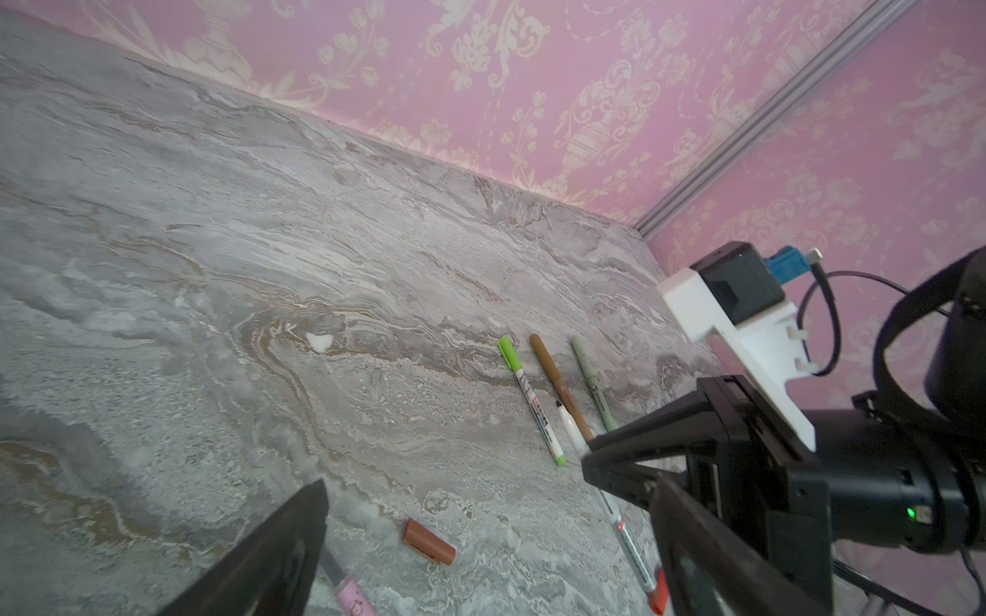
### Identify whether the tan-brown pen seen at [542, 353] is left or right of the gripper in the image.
Right, I think.

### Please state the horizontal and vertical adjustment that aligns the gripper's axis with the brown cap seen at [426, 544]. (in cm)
The in-plane displacement from the gripper axis to the brown cap seen at [426, 544] amounts to 4.5cm left and 17.1cm down.

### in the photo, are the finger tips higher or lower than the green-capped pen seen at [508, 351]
The finger tips are lower in the photo.

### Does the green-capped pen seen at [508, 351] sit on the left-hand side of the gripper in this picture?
No.

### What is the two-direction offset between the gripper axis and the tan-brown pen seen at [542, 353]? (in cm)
Aligning the claw with the tan-brown pen seen at [542, 353] in the gripper's frame takes 6.5cm right and 15.5cm down.

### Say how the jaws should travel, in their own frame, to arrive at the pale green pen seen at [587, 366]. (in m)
The TCP reaches the pale green pen seen at [587, 366] after a tool-frame translation of 0.129m right, 0.187m down and 0.307m forward.

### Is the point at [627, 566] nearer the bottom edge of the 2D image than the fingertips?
Yes.

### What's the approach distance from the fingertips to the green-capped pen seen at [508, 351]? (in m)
0.267m in the pointing direction.

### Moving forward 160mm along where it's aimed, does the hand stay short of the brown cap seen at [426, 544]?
No.

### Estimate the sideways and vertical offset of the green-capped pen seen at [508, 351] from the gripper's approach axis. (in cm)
It's 2.2cm right and 13.7cm down in the gripper's frame.

